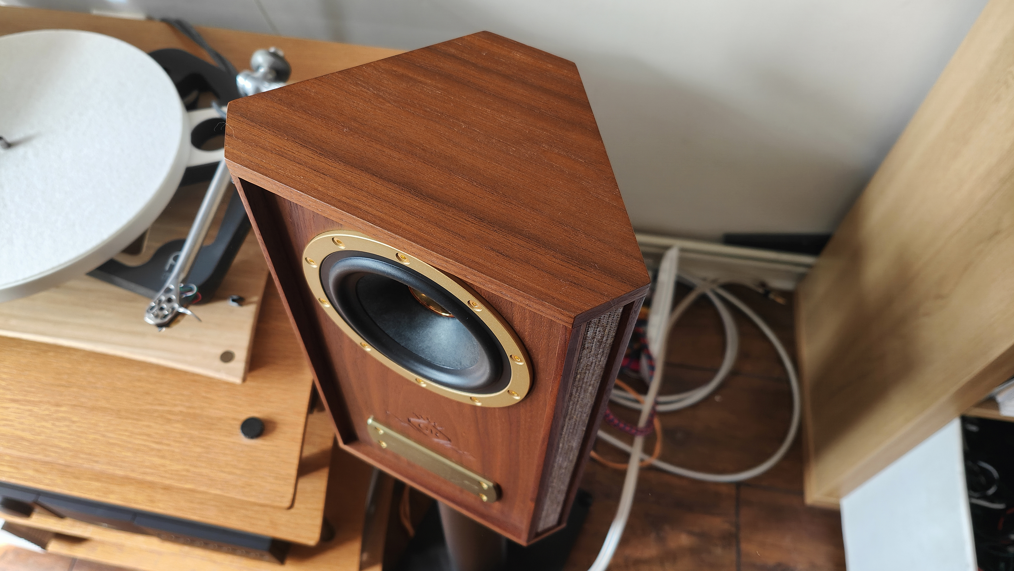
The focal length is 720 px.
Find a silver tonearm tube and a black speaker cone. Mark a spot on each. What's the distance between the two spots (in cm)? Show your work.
Silver tonearm tube: at (215, 192), depth: about 63.7 cm
Black speaker cone: at (414, 321), depth: about 51.0 cm
Gap in the image plane: about 22.2 cm
Depth gap = 63.7 - 51.0 = 12.7 cm
Total distance = sqrt(gap in the image plane^2 + depth gap^2) = sqrt(22.2^2 + 12.7^2) = 25.6 cm
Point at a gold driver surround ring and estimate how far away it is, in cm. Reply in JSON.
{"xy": [446, 283], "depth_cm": 39.5}
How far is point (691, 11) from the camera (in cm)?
77.0
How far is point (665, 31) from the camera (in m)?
0.798
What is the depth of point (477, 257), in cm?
36.8
